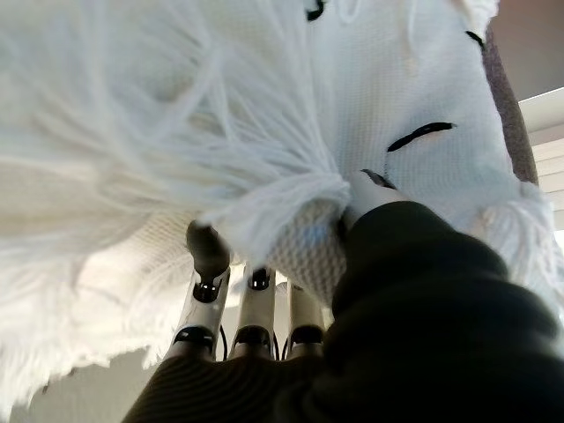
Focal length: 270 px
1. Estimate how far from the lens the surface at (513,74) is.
72.5 cm
